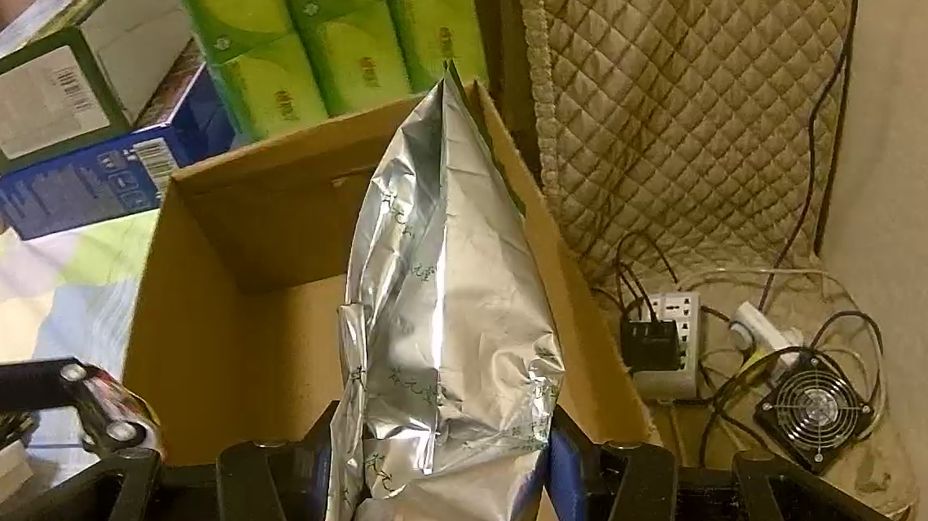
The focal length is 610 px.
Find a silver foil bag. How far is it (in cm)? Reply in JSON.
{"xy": [449, 349], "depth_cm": 12.8}
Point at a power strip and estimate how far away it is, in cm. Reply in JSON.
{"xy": [680, 309], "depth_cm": 72.8}
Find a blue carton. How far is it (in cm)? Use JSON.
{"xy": [119, 177], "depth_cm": 54.4}
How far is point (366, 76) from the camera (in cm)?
53.8
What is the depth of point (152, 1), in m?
0.552
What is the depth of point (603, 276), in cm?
78.0
